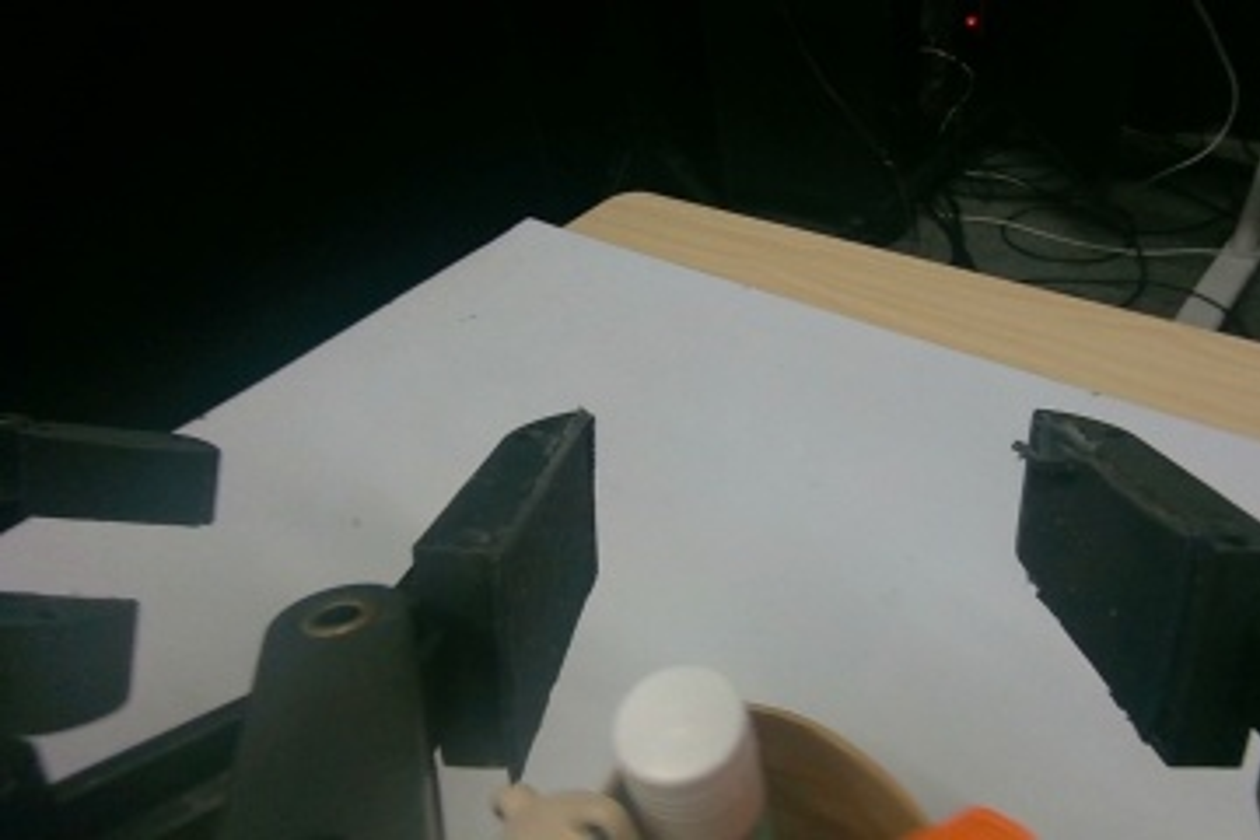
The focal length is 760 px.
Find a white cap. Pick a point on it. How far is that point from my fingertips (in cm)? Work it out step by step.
Where the fingertips would meet: at (800, 462), depth ≈ 11.2 cm
White cap: at (684, 726), depth ≈ 13.9 cm
Forward = object depth - fingertip depth = 13.9 - 11.2 = 2.7 cm
Right of the fingertips ≈ -1.9 cm
Down from the fingertips ≈ 5.0 cm
Straight-line distance = sqrt(forward^2 + right^2 + down^2) = sqrt(2.7^2 + (-1.9)^2 + 5.0^2) = 6.0 cm
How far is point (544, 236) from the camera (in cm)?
52.0
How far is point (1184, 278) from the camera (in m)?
1.42
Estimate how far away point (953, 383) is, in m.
0.36
